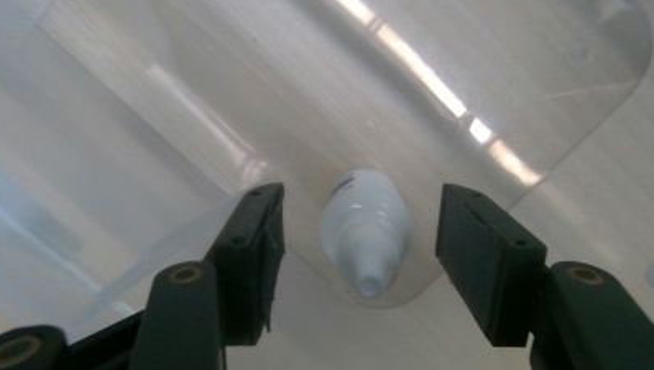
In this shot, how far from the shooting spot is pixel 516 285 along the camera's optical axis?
0.238 feet

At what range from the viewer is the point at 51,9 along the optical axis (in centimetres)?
16.1

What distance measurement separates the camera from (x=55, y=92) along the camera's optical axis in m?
0.17

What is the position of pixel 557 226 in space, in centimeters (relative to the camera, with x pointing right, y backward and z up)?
(10.7, -16.5, -1.9)

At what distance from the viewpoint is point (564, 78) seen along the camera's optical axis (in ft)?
0.50

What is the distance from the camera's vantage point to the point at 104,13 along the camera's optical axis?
0.16 meters

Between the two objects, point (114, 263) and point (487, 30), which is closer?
point (487, 30)

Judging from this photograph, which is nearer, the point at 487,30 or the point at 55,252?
the point at 487,30

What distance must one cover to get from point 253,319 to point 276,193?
0.150 ft

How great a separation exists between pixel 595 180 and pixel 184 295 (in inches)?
6.96

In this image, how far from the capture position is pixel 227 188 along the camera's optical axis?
0.17 metres

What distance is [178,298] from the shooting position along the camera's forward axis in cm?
6.1

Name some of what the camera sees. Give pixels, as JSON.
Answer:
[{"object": "small white bottle", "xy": [367, 227]}]

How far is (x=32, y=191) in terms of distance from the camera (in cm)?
17.9

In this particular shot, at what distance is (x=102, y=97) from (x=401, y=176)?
0.476 feet

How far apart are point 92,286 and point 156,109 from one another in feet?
0.33

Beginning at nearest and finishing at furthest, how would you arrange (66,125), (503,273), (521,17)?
(503,273) → (521,17) → (66,125)

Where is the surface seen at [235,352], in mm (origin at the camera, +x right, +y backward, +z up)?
(-48, -188, -89)
